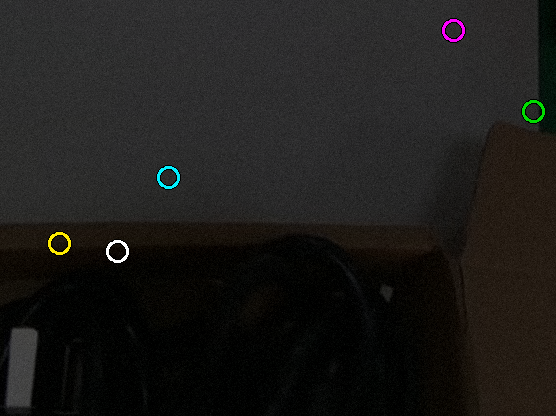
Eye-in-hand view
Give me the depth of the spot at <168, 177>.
Maybe 26.2 cm.
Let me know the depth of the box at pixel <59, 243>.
Roughly 20.2 cm from the viewpoint.
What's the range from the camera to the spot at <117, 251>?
Maybe 20.9 cm.
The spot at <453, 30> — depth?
I'd say 29.9 cm.
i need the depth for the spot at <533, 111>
Roughly 30.2 cm from the viewpoint.
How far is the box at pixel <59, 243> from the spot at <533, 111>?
My estimate is 19.5 cm.
